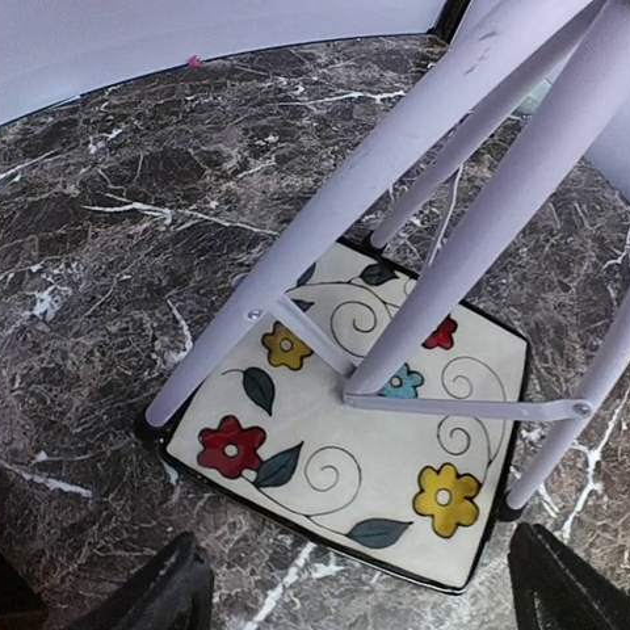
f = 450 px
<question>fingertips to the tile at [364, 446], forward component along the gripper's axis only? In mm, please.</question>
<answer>160</answer>
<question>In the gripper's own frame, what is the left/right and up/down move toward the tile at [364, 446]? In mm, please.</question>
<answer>right: 4, down: 102</answer>
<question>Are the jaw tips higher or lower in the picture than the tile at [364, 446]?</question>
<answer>lower</answer>
